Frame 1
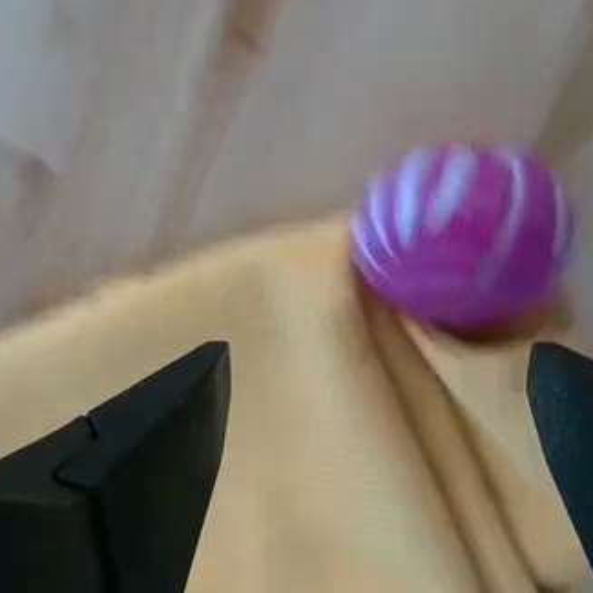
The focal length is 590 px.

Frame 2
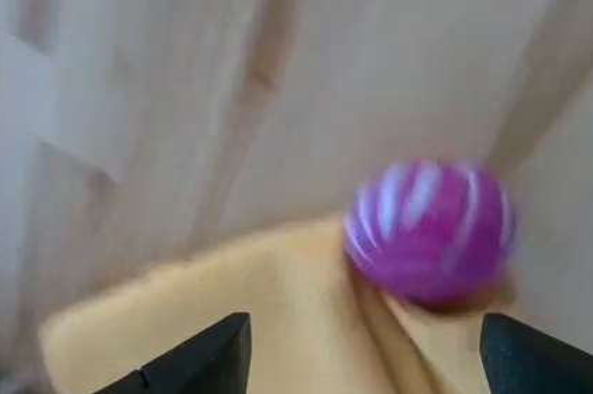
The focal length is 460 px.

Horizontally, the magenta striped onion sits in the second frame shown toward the right.
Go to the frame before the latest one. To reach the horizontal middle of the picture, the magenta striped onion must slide left.
